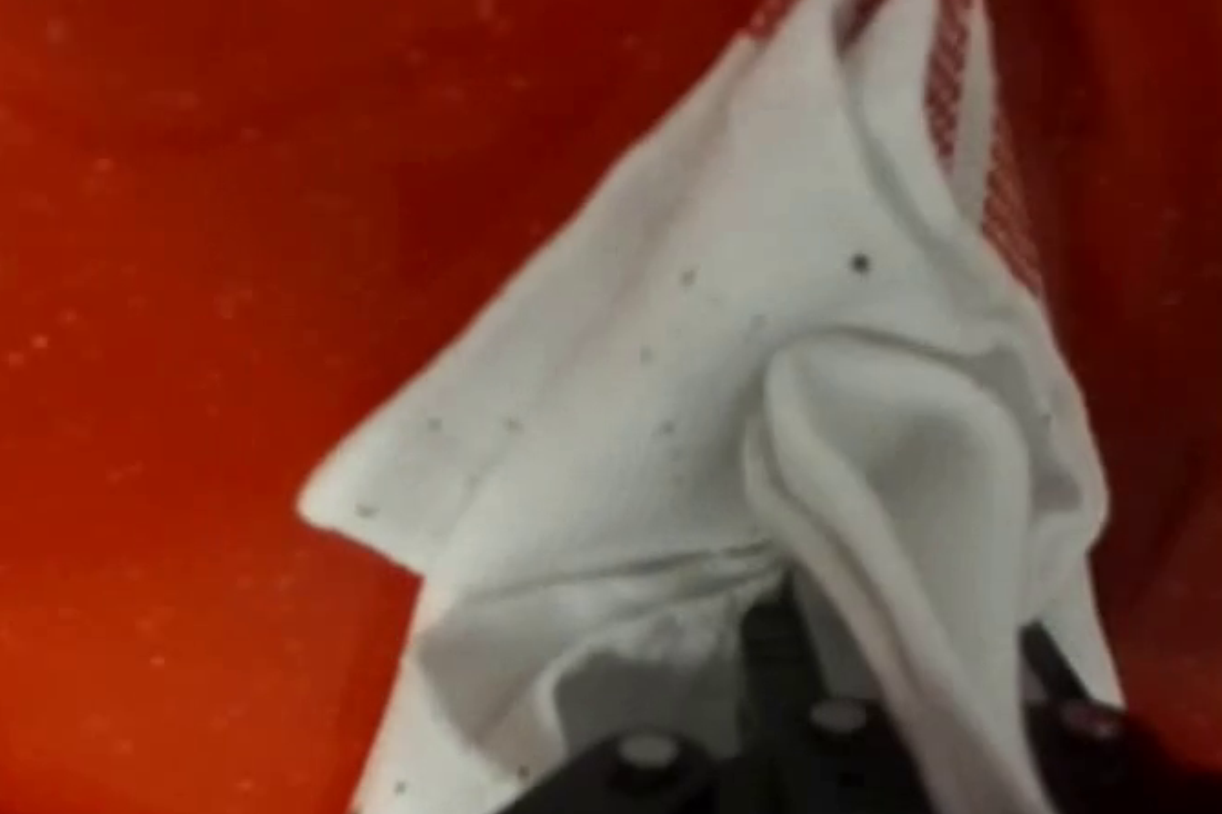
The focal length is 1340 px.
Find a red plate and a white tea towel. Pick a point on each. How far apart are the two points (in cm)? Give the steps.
Red plate: at (11, 165), depth ≈ 14.9 cm
White tea towel: at (749, 393), depth ≈ 14.9 cm
Gap in the image plane ≈ 8.6 cm
Depth gap = 14.9 − 14.9 = 0.0 cm
Distance = √(gap in the image plane² + depth gap²) = √(8.6² + 0.0²) = 8.6 cm
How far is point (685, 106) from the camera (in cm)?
14.8
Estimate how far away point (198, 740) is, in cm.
19.4
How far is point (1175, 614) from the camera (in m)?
0.18
